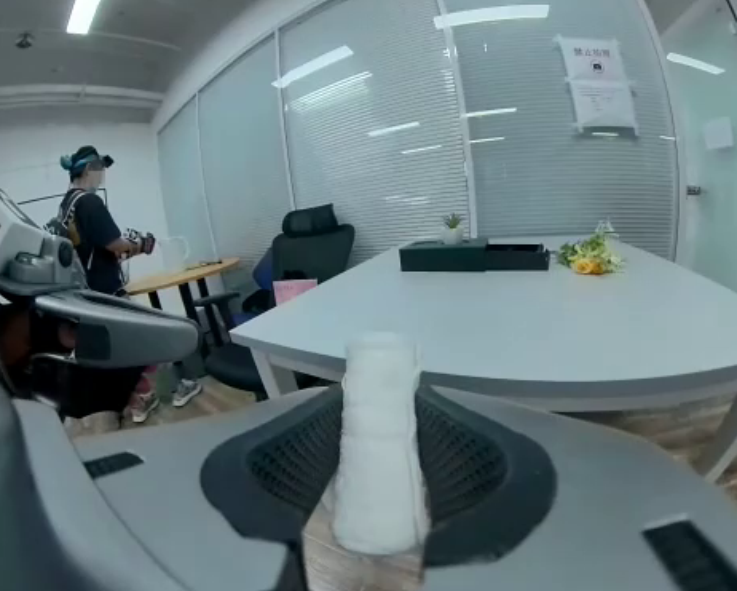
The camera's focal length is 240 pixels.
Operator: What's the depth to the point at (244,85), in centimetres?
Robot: About 137.3 centimetres from the camera.
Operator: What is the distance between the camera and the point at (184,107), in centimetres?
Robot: Somewhere near 175.2 centimetres.
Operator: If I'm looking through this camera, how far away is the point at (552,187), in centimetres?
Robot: The point at (552,187) sits about 89.7 centimetres away.
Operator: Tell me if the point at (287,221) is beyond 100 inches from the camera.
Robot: No.
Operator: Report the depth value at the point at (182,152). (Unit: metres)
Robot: I'd estimate 1.941 metres.
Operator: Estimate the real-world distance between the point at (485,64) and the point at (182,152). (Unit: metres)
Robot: It comes to 2.849 metres.
